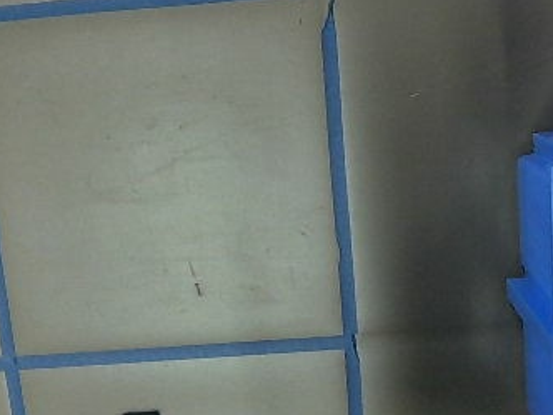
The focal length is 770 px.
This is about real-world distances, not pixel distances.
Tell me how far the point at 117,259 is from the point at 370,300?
175mm

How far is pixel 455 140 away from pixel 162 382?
0.861 ft

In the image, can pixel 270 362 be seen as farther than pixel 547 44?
Yes

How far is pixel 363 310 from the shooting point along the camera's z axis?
20.64 inches

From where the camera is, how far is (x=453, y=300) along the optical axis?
0.52 meters

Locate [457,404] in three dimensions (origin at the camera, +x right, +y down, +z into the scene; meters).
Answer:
(0.125, 0.136, 0.530)

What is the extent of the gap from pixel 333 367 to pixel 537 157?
0.20m

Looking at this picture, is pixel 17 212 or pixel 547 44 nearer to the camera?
pixel 547 44

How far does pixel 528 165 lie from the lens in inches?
18.38

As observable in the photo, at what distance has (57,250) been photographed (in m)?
0.54

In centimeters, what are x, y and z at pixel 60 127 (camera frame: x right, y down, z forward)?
(-14.3, -5.4, 52.2)

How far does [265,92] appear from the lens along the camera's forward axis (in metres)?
0.50

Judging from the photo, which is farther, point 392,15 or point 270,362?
point 270,362

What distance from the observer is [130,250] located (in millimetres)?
533

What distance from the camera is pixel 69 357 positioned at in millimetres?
553

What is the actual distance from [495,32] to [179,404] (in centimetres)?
33.2

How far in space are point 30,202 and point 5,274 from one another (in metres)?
0.06

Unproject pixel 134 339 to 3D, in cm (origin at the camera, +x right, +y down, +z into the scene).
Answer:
(-9.9, 9.1, 54.6)

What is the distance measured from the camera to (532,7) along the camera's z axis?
474 millimetres

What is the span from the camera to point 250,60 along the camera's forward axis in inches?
19.67

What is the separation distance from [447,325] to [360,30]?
20.6 centimetres
